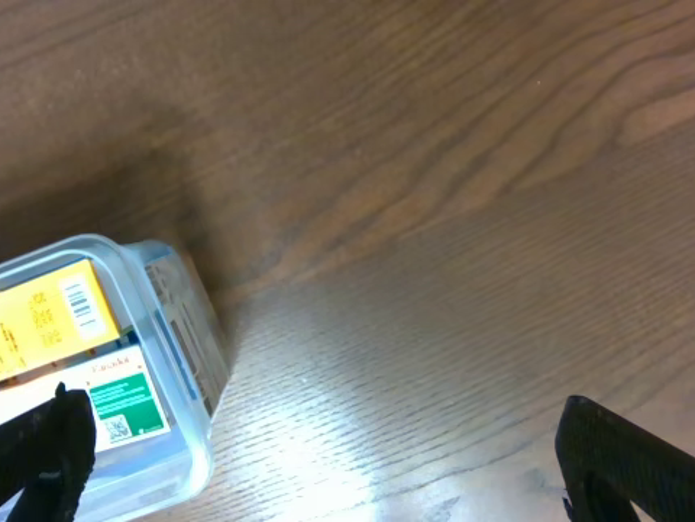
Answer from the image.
How far is the container located at <152, 471> displaced sideways from the gripper fingers? Answer: 95 mm left
Compute the depth of the container located at <152, 471> in camera coordinates. Answer: roughly 257 mm
How much farther forward along the gripper's pointing direction is the yellow box located at <44, 319> than the fingertips? Answer: roughly 114 mm
Which way is the yellow box located at <44, 319> from the fingertips, left or right, and how far? Answer: 131 mm left
